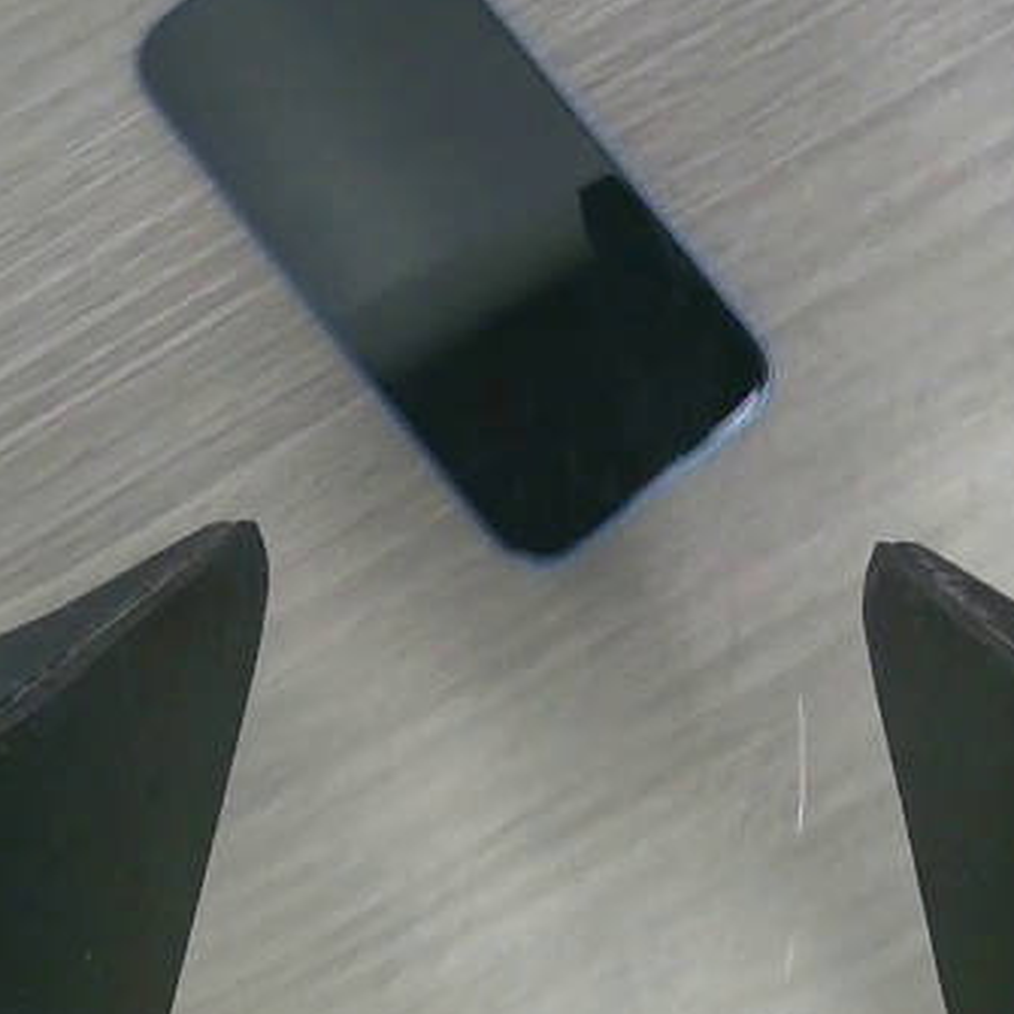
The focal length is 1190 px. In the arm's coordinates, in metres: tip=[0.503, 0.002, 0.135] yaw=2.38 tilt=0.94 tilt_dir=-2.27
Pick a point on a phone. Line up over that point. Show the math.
Phone: at (443, 213)
Going straight down, the gripper lands at: (608, 539)
Offset right in the image ≈ -0.034 m
Offset up in the image ≈ 0.069 m
Image right, in the arm's axes = (cos(yaw), sin(yaw)) = (cos(2.38), sin(2.38)) = (-0.724, 0.690)
Image up, in the arm's axes = (-sin(yaw), cos(yaw)) = (-0.690, -0.724)
Move = offset right * image right + offset up * image up = -0.034 * (-0.724, 0.690) + 0.069 * (-0.690, -0.724) = (-0.023, -0.073) m
Target = tip + move = (0.503, 0.002) + (-0.023, -0.073) = (0.480, -0.071) m
Distance to move = sqrt((-0.023)^2 + (-0.073)^2) = 0.077 m
Lined up already (within 0.02 m)? 0.077 >= 0.02, so no
